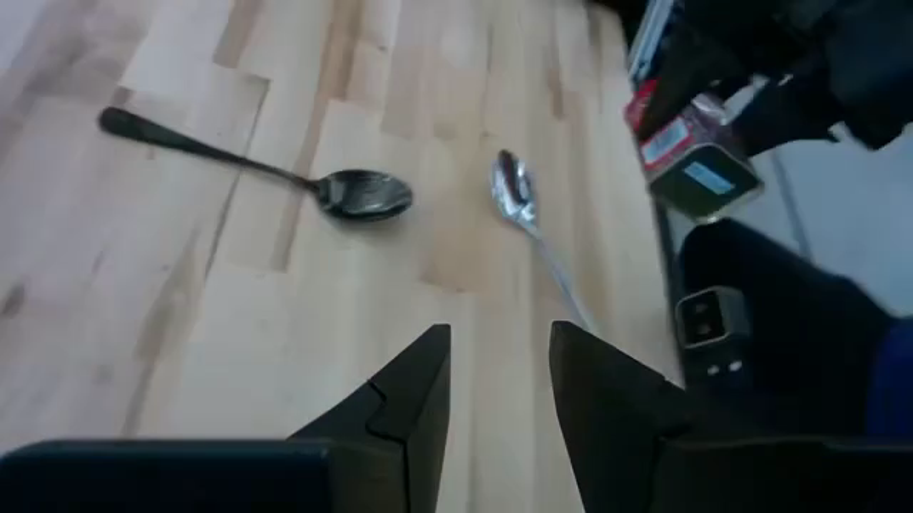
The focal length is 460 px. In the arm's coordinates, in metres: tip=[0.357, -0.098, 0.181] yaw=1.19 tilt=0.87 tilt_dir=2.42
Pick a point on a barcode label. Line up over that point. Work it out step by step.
Barcode label: pixel (666, 140)
Spot straight below the gripper: (356, 428)
Error right in the image ≈ 0.158 m
Error up in the image ≈ 0.168 m
Image right, in the arm's axes = (cos(yaw), sin(yaw)) = (cos(1.19), sin(1.19)) = (0.372, 0.928)
Image up, in the arm's axes = (-sin(yaw), cos(yaw)) = (-0.928, 0.372)
Move = error right × image right + error up × image up = 0.158 × (0.372, 0.928) + 0.168 × (-0.928, 0.372) = (-0.097, 0.209) m
Goal = tip + move = (0.357, -0.098) + (-0.097, 0.209) = (0.260, 0.111) m
Length of the move = √((-0.097)² + 0.209²) = 0.230 m
Already lined up (within 0.02 m)? 0.230 ≥ 0.02, so no
